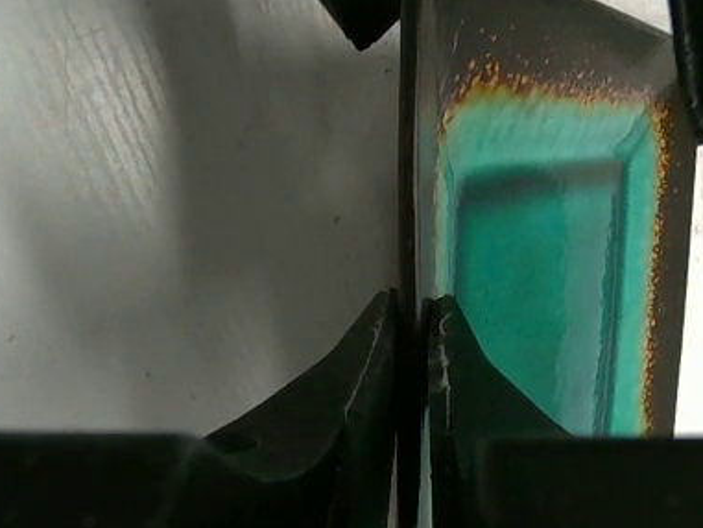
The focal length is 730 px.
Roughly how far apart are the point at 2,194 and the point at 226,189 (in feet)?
0.17

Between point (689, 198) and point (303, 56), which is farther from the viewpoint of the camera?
point (689, 198)

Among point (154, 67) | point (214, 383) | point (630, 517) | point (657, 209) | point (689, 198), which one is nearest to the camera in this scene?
point (630, 517)

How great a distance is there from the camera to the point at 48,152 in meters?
0.18

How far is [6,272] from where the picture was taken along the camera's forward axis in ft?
0.60

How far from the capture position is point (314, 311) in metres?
0.22

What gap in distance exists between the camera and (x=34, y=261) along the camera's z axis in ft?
0.61

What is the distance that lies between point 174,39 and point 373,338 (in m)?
0.11

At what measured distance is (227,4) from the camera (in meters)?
0.19

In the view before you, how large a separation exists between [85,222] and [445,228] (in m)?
0.10

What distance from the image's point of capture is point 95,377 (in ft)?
0.65

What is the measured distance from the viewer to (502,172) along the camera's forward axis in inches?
6.22

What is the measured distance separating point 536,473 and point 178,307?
0.18 m

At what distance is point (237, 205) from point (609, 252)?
113mm

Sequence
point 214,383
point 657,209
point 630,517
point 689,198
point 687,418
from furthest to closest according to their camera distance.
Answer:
point 687,418 > point 689,198 > point 657,209 > point 214,383 > point 630,517

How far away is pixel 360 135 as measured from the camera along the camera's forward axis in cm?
21.5

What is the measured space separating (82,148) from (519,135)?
107 mm

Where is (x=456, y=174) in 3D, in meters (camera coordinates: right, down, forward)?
(0.021, -0.018, 0.143)

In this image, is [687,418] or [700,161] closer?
[700,161]

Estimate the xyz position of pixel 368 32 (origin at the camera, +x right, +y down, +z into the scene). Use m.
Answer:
(0.004, -0.051, 0.159)

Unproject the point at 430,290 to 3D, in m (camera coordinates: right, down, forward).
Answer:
(0.016, 0.005, 0.141)

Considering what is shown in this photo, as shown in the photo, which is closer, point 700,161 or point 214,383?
point 214,383

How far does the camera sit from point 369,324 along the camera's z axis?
0.406 ft
